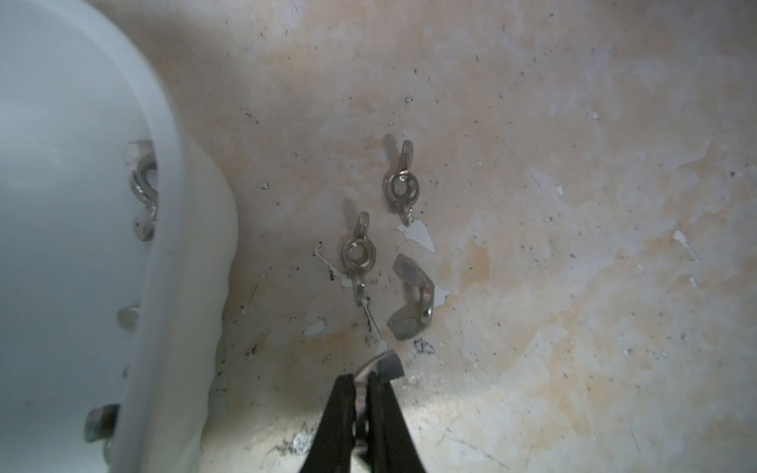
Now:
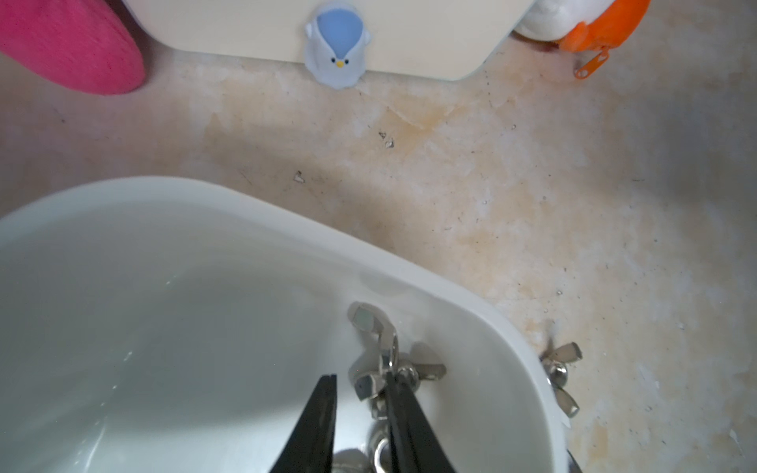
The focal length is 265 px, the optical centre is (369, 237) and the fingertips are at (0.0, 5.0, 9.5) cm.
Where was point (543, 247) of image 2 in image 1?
[381, 50]
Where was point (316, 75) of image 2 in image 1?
out of view
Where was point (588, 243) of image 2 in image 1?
[448, 33]
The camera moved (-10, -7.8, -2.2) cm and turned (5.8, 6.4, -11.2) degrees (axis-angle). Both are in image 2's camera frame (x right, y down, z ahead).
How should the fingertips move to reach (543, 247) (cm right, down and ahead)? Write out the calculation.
Same point in image 1: (381, 50)
Lens distortion: small
Corrected for the turn = (381, 50) rotated by (-5.8, -6.4, 11.2) degrees = (383, 91)
Parallax in x = 383 - 543 = -160 px
Pixels from centre = 383 - 369 = 14 px
Depth = (focal length * move right - pixels from centre * move ahead) / parallax = (265 * (-10) - 14 * (-2.2)) / (-160) = (-2650 - (-30.8)) / (-160) = -2619.2 / (-160) = 16.4 cm
Right of the camera = (x - centre x) * depth / focal length = (543 - 369) * 16.4 / 265 = 10.8 cm
Down from the camera = (y - centre y) * depth / focal length = (247 - 237) * 16.4 / 265 = 0.6 cm
Offset = (right, down, depth) - fingertips = (10.8, 0.6, 16.4) - (0.0, 5.0, 9.5) = (10.8, -4.4, 6.9) cm
Is that point where the fingertips would close? no
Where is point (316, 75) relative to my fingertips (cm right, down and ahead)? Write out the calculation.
Same point in image 1: out of view, so can't triangulate
Estimated depth: about 12.5 cm
Right of the camera: about -2.5 cm
Down from the camera: about -7.2 cm
Offset = (right, down, depth) - fingertips = (-2.5, -7.2, 12.5) - (0.0, 5.0, 9.5) = (-2.5, -12.2, 3.0) cm
Is that point where the fingertips would close? no
